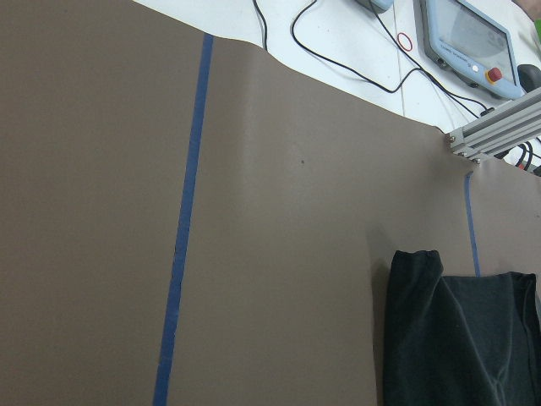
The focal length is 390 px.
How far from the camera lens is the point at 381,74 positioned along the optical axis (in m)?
0.72

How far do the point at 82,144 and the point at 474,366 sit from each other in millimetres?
433

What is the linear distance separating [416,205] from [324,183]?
5.64 inches

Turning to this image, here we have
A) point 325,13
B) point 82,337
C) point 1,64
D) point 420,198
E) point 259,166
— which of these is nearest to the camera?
point 82,337

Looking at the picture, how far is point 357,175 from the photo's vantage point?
458mm

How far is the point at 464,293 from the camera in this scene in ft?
1.61

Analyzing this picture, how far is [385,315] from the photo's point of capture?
1.364 feet

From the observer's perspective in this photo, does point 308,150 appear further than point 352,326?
Yes

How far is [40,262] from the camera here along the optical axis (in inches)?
10.88

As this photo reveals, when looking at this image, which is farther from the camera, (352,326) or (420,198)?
(420,198)

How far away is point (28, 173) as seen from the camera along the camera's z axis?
289mm

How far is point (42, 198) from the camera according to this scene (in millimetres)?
289

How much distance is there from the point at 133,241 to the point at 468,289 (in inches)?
16.15

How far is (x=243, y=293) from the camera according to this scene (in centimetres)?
34.5

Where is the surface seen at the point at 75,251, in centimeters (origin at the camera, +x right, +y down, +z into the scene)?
(-14.4, 3.4, 28.9)

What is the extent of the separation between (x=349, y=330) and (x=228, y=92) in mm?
268

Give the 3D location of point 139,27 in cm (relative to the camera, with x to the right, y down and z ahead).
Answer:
(-12.4, -16.8, 37.1)

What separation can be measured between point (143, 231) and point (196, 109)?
0.13 meters

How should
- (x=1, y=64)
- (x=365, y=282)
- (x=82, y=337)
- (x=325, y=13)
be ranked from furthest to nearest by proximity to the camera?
(x=325, y=13), (x=365, y=282), (x=1, y=64), (x=82, y=337)

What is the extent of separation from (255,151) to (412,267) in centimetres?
20.3

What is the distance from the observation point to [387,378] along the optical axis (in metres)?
0.39

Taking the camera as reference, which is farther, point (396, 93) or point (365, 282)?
point (396, 93)

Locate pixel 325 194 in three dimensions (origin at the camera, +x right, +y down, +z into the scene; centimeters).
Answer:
(5.8, -1.2, 42.5)
